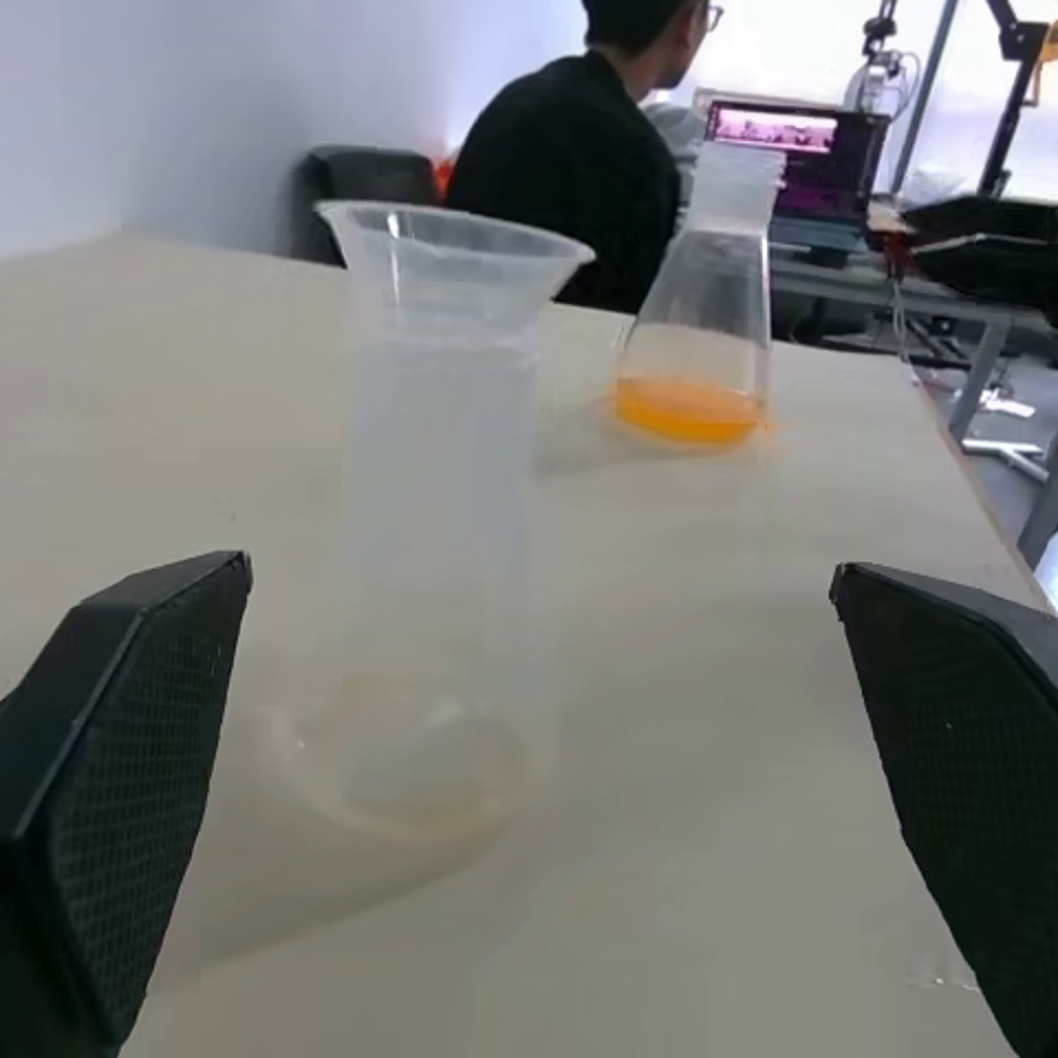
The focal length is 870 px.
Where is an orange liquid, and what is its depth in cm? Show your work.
Pixel: (691, 413)
Edges: (615, 401), (759, 422)
Size in the image = sqrt((759 - 615)**2 + (422 - 401)**2) = 146 px
True size ~ 8.2 cm
Distance from the camera = focal length * true size / size in the image = 870 * 8.2 / 146 = 48.9 cm
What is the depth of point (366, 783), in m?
0.229
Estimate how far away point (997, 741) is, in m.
0.070
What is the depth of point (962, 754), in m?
0.075
